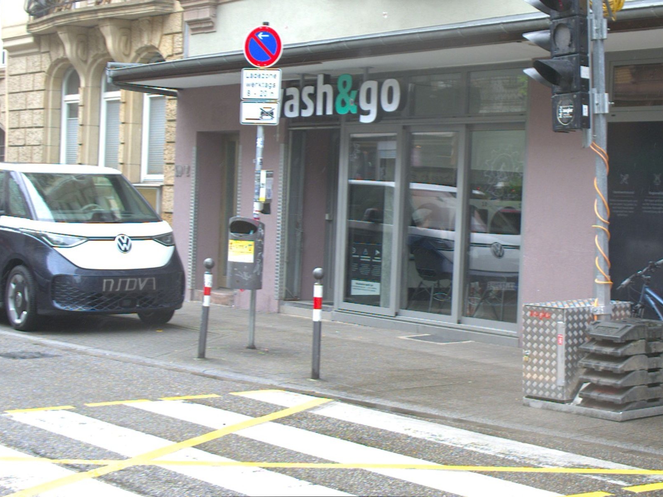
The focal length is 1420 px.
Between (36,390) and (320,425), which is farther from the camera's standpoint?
(36,390)

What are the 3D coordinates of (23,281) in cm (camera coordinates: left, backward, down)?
(344, -1581, 37)

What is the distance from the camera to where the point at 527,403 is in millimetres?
11243

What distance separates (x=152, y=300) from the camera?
1607 cm

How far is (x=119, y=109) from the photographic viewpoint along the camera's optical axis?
23133 millimetres

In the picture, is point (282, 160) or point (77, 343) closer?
point (77, 343)

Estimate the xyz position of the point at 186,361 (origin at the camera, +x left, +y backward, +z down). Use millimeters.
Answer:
(1368, -13385, 1063)

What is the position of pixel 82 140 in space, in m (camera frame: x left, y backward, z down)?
(4.25, -24.15, -1.83)

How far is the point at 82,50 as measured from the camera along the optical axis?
22.8 metres

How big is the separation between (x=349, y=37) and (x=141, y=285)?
4.10m

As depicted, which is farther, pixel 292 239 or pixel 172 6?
pixel 172 6

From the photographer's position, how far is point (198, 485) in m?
7.80

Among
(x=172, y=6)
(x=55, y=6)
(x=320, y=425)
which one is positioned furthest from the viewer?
(x=55, y=6)

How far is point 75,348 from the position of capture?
14.3m

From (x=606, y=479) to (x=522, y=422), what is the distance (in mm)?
2055

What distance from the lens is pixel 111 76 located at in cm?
2303

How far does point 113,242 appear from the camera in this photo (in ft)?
51.6

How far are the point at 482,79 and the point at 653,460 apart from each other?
707cm

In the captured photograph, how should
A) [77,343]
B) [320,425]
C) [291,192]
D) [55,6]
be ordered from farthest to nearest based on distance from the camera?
[55,6] → [291,192] → [77,343] → [320,425]

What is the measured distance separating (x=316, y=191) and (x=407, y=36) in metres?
2.74

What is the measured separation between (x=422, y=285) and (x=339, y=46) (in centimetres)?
360

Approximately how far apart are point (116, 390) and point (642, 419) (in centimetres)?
410

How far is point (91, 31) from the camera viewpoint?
74.6ft
